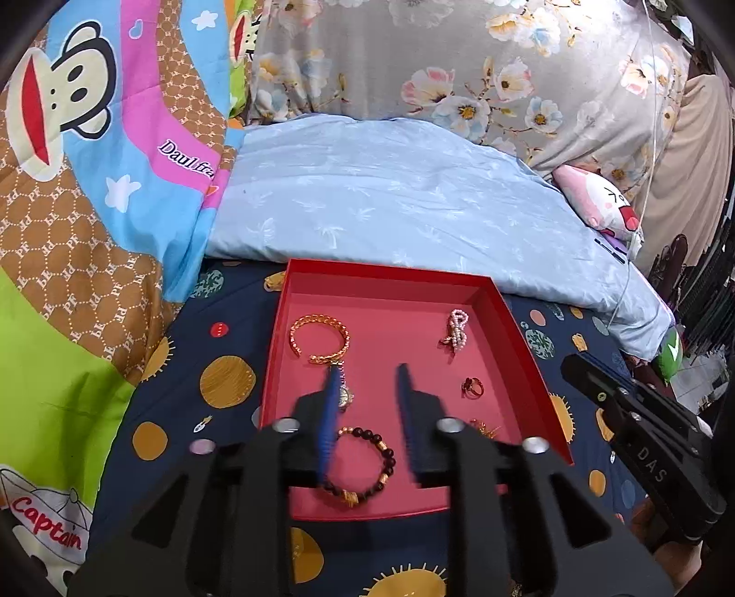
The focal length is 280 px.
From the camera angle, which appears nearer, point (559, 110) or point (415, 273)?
point (415, 273)

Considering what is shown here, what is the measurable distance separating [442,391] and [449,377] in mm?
20

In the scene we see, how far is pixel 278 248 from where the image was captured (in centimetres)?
32.2

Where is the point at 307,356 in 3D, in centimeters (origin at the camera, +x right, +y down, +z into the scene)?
(-5.7, 5.5, 26.0)

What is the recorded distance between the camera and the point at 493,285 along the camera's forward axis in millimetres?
317

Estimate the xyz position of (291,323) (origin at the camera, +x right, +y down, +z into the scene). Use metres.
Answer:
(-0.078, 0.026, 0.281)

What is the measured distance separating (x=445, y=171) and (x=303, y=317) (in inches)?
23.64

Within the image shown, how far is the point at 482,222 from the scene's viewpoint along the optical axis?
486mm

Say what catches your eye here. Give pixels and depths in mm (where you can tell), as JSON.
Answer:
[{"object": "small ring", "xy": [473, 387]}, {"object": "gold bangle", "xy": [319, 338]}, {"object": "red tray", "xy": [413, 329], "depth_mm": 309}, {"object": "beaded bracelet", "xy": [363, 464]}]

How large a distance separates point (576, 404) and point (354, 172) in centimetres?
55.2

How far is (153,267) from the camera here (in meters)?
0.241

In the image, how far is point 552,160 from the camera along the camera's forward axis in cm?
88.5

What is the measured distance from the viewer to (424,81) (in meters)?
0.768

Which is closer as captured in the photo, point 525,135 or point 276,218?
point 276,218

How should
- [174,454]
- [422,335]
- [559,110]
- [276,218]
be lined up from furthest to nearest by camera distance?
[559,110], [276,218], [422,335], [174,454]

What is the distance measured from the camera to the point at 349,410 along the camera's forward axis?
0.749 ft

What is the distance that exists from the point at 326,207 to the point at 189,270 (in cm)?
21.5

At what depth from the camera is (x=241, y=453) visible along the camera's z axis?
67 mm
